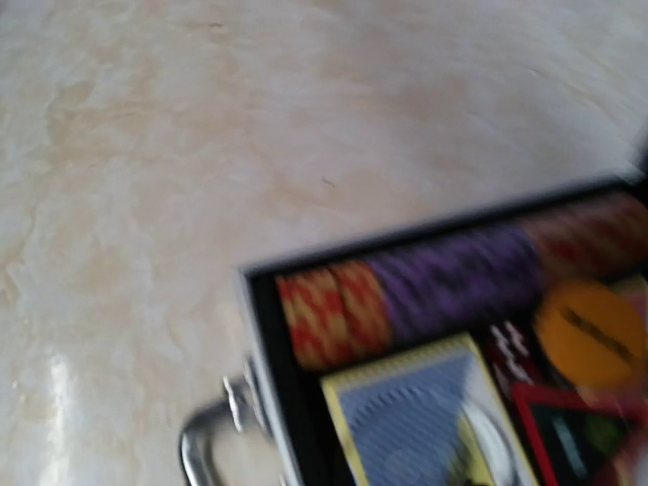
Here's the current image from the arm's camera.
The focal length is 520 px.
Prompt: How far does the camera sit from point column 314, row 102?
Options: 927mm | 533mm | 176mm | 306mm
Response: 306mm

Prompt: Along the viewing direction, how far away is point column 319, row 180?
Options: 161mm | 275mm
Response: 275mm

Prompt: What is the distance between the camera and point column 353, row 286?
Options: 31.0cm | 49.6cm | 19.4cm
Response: 19.4cm

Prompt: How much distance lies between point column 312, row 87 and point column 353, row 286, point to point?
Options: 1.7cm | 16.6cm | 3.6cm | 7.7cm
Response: 16.6cm

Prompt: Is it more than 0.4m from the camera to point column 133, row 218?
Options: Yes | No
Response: No

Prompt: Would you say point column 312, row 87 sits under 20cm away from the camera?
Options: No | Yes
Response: No

